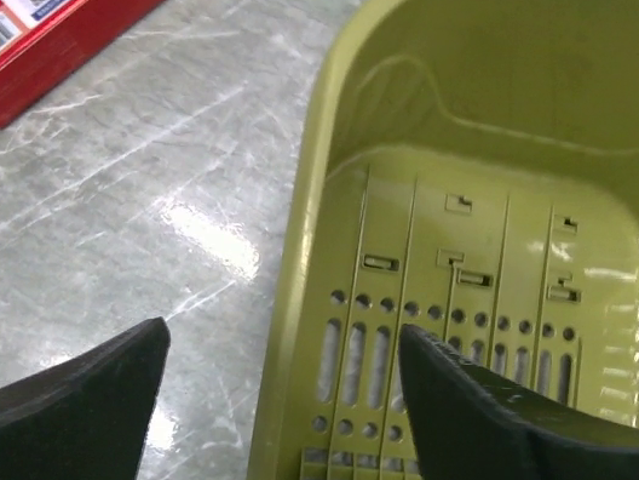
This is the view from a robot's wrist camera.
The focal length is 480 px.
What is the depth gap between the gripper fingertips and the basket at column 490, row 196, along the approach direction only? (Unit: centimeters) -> 16.1 centimeters in the pointing direction.
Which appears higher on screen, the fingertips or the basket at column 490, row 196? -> In the shot, the basket at column 490, row 196 appears higher than the fingertips.
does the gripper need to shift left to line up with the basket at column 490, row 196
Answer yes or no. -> no
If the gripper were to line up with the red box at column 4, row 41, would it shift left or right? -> Easy: left.
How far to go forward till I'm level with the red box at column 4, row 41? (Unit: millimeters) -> About 183 millimeters.
